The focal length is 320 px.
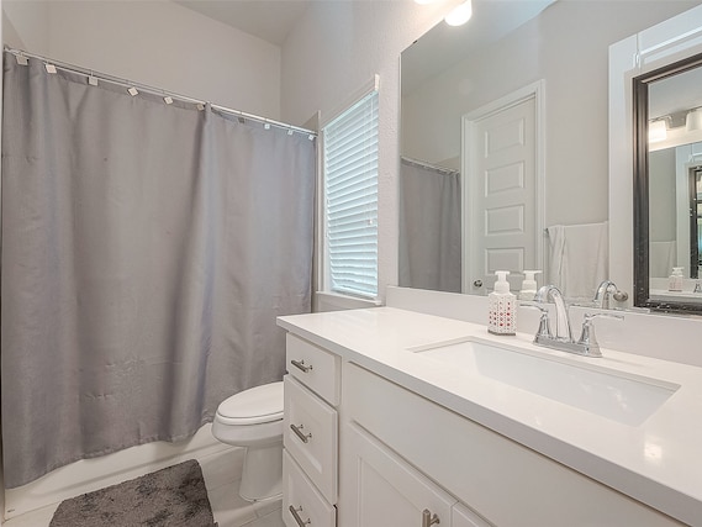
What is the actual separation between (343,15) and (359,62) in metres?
0.36

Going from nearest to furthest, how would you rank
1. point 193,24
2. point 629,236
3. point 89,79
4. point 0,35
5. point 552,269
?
point 629,236 < point 552,269 < point 0,35 < point 89,79 < point 193,24

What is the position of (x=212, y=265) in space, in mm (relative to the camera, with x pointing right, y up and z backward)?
(-729, -13, -1741)

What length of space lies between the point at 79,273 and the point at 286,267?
95 centimetres

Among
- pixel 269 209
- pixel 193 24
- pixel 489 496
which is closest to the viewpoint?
pixel 489 496

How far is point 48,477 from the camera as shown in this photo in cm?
138

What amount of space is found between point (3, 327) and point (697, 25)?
226 cm

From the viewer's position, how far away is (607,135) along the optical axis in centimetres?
80

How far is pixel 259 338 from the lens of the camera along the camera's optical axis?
1869 mm

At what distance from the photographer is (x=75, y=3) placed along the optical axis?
1.92 meters

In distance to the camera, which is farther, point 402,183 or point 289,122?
point 289,122

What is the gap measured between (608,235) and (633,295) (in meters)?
0.16

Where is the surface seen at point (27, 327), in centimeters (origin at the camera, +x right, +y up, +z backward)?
(-126, -25, -130)

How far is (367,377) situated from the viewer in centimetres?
74

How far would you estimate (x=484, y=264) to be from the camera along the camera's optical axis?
1.09 m

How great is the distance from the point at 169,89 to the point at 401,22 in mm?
1676

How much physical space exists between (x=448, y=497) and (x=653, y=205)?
0.78m

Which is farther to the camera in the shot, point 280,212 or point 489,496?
point 280,212

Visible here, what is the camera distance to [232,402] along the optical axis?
145 cm

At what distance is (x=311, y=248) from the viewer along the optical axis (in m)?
2.05

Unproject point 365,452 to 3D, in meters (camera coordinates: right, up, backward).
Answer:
(0.04, -0.43, -0.74)

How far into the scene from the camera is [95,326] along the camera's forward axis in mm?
1467

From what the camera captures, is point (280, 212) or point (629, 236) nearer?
point (629, 236)
